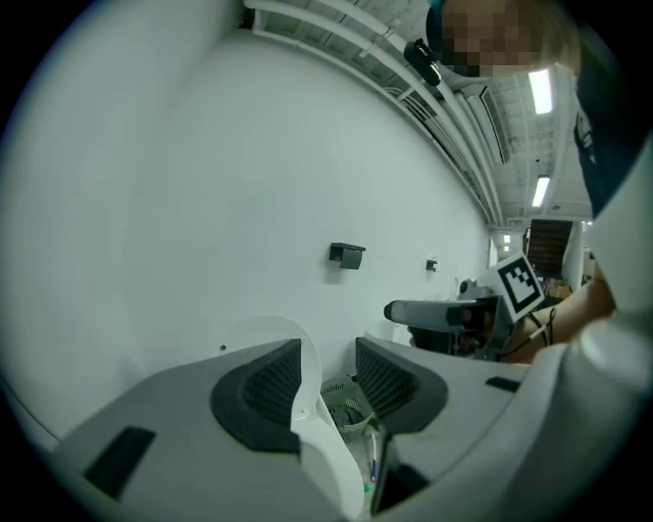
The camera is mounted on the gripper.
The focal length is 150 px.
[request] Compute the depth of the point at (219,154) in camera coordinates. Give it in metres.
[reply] Roughly 0.548 m.
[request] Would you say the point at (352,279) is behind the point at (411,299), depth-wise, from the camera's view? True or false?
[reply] False.
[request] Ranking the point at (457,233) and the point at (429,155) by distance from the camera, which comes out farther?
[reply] The point at (457,233).
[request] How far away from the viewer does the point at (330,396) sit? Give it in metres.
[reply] Roughly 0.912 m.
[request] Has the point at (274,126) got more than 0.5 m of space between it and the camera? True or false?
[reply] True.
